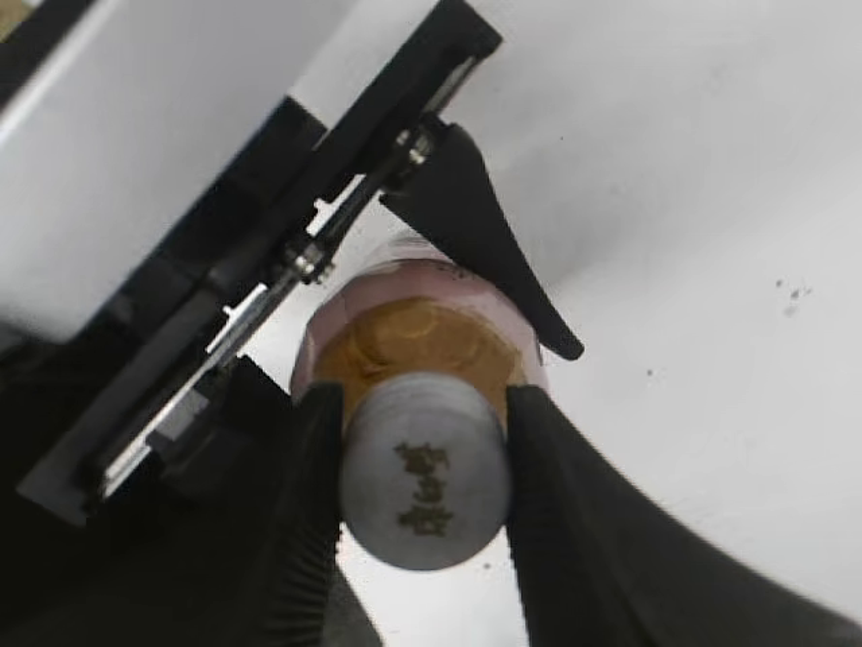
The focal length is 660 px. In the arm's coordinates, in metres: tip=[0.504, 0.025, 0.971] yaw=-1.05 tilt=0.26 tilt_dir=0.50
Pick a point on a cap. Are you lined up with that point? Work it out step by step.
Cap: pixel (424, 472)
Where the gripper would land: (428, 437)
Error right in the picture ≈ 0.000 m
Error up in the picture ≈ 0.001 m
Picture right, in the arm's axes = (cos(yaw), sin(yaw)) = (cos(-1.05), sin(-1.05)) = (0.498, -0.867)
Picture up, in the arm's axes = (-sin(yaw), cos(yaw)) = (0.867, 0.498)
Move = error right · picture right + error up · picture up = 0.000 · (0.498, -0.867) + 0.001 · (0.867, 0.498) = (0.001, 0.000) m
New position = tip + move = (0.504, 0.025) + (0.001, 0.000) = (0.505, 0.025) m
Distance to move = √(0.001² + 0.000²) = 0.001 m
Lined up (within 0.02 m)? 0.001 < 0.02, so yes
